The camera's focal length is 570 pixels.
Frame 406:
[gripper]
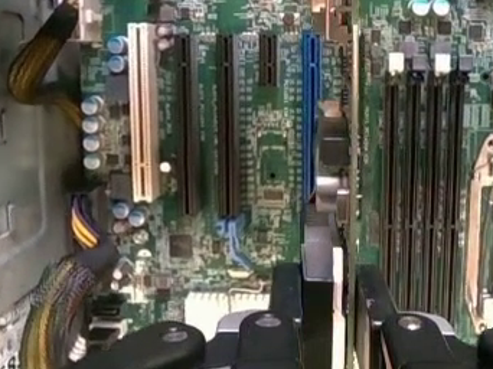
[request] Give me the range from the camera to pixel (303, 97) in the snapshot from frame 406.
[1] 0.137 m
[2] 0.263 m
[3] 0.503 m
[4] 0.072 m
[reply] [2] 0.263 m
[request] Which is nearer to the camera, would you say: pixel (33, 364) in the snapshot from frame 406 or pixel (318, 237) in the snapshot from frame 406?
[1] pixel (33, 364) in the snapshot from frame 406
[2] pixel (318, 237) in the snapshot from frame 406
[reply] [2] pixel (318, 237) in the snapshot from frame 406
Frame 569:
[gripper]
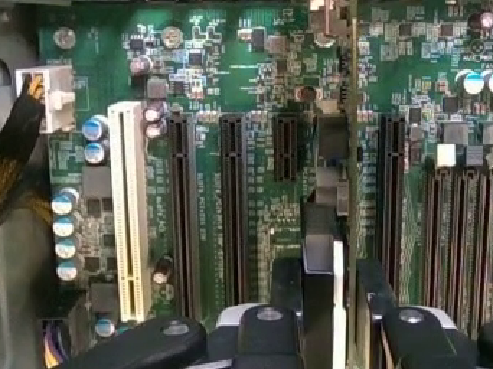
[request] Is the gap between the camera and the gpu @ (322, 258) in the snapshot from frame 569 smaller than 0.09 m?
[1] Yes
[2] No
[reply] [2] No
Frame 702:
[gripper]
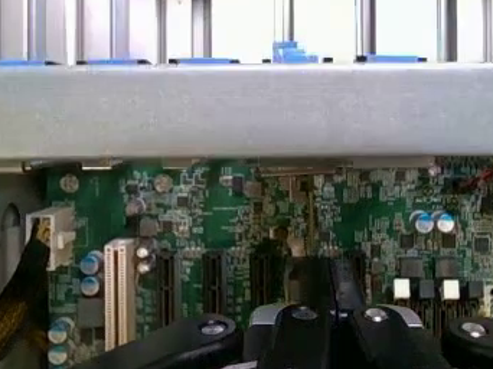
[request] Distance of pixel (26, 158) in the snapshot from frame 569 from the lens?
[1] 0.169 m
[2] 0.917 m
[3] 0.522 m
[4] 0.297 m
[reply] [1] 0.169 m
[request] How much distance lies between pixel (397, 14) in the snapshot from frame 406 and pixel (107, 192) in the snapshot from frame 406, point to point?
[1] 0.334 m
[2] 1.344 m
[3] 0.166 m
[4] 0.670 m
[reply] [3] 0.166 m
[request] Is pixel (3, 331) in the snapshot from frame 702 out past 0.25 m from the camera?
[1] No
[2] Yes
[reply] [1] No
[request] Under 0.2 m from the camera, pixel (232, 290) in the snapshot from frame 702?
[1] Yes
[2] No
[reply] [2] No
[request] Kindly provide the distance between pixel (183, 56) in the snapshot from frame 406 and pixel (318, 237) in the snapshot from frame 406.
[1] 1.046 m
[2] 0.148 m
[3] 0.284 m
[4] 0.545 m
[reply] [2] 0.148 m
